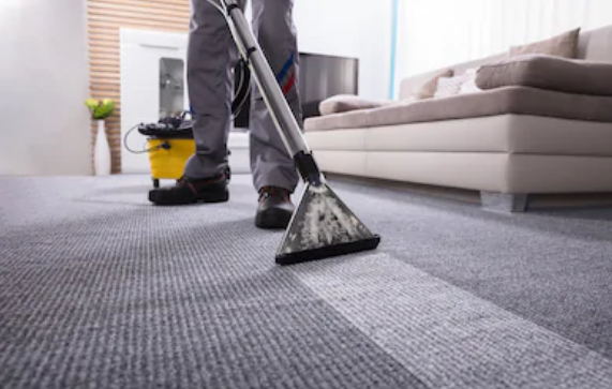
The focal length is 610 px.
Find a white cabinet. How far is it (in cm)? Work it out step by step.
Location: (149, 93)
Edges: (127, 29), (234, 171)
Span in the image = √((234 - 127)² + (171 - 29)²) = 178 px
Physical span ≈ 130.5 cm
Depth = focal length × physical span / span in the image = 610 × 130.5 / 178 = 447.2 cm
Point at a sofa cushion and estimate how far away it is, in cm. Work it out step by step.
Location: (348, 104)
Edges: (318, 106), (393, 102)
Span in the image = √((393 - 318)² + (106 - 102)²) = 75 px
Physical span ≈ 42.9 cm
Depth = focal length × physical span / span in the image = 610 × 42.9 / 75 = 348.9 cm
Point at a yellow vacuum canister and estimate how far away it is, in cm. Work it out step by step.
Location: (166, 147)
Edges: (158, 186), (169, 117)
Span in the image = √((169 - 158)² + (186 - 117)²) = 70 px
Physical span ≈ 33.6 cm
Depth = focal length × physical span / span in the image = 610 × 33.6 / 70 = 292.8 cm
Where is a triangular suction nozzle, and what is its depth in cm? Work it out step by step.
Location: (324, 229)
Edges: (284, 236), (362, 223)
Span in the image = √((362 - 284)² + (236 - 223)²) = 79 px
Physical span ≈ 20.3 cm
Depth = focal length × physical span / span in the image = 610 × 20.3 / 79 = 156.7 cm
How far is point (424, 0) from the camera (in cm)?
501.4
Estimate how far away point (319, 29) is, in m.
5.418
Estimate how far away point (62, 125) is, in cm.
451.6
